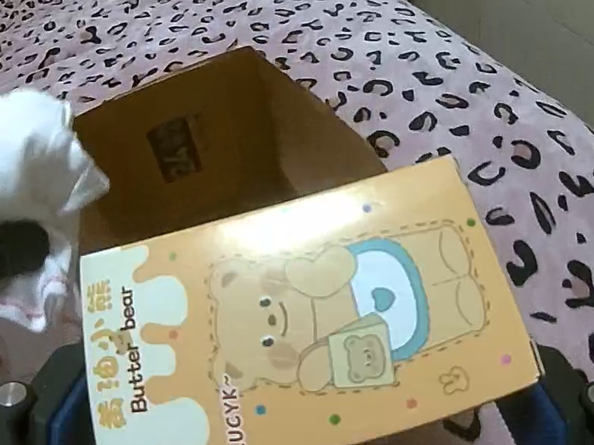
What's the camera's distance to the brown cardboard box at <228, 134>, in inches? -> 13.2 inches
